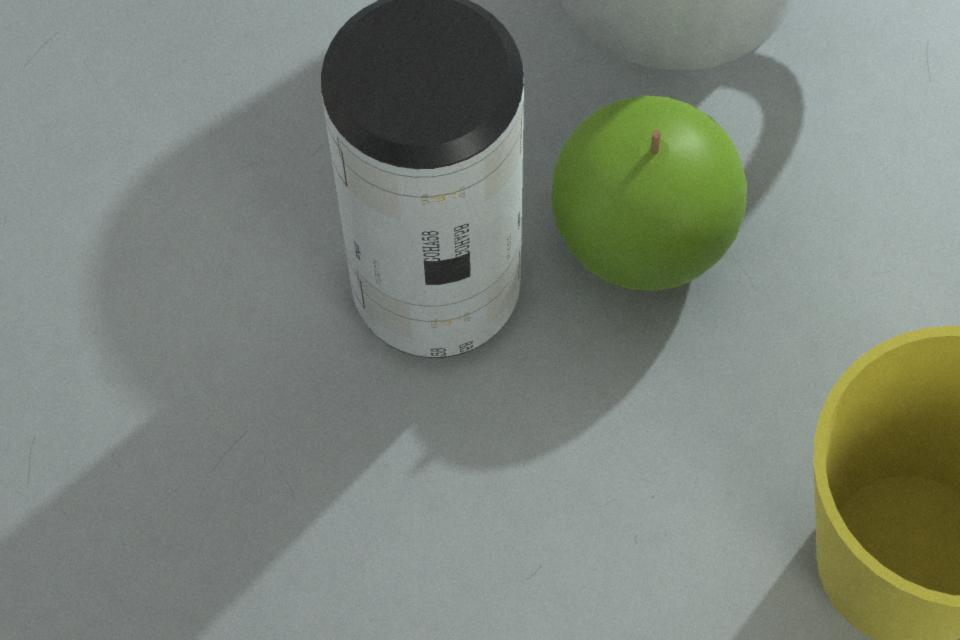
- Taking 50 in as the threshold, is the can located at 428,170 beyond it from the camera?
- no
- Tell me the distance from the camera to the surface at 749,203. Use inches.
- 27.2 in
- I want to know how far the surface at 574,581 is from the camera. Use inches.
- 25.2 in
- What distance separates the surface at 656,277 from the can located at 428,170? Use inches.
- 4.7 in
- does the surface at 186,202 exceed 60 in in distance from the camera
- no
- In the actual world, the surface at 781,616 is how far from the surface at 574,581? Use inches.
- 2.4 in
- the depth at the surface at 656,277? Use inches.
- 25.5 in
